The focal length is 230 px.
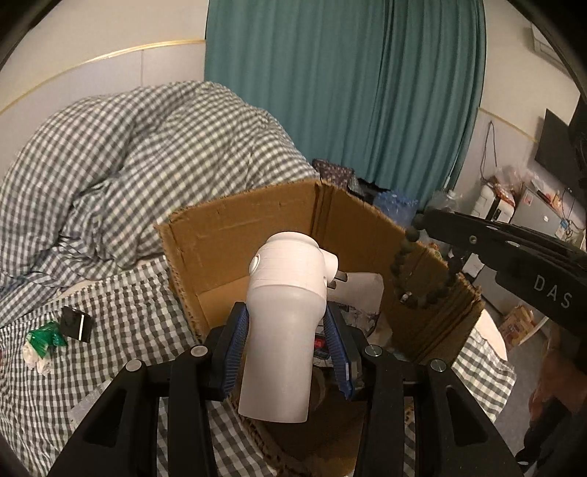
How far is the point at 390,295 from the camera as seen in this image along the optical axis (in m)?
0.27

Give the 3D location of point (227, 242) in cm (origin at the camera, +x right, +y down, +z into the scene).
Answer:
(-7.5, -1.1, 29.3)

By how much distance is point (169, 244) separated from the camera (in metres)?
0.21

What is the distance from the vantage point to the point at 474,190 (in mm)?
1213

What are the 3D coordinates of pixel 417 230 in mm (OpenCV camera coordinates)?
(90, -14, 135)

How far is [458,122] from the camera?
117.6 centimetres

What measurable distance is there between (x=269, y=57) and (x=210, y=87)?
97.7cm

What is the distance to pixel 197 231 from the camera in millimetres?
258

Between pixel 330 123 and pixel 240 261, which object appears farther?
pixel 330 123

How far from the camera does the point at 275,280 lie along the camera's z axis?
0.330 feet

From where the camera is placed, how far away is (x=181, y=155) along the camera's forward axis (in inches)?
12.96

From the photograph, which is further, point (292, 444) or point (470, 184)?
point (470, 184)

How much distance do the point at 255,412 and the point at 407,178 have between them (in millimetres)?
2201

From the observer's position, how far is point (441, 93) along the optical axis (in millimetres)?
1160

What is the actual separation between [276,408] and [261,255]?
73 millimetres

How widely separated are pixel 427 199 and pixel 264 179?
5.992 ft

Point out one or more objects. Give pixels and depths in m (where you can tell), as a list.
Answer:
- bracelet (400, 253)
- open cardboard box (239, 235): 0.296 m
- green packet (44, 338)

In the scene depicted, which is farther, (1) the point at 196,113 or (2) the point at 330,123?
(2) the point at 330,123
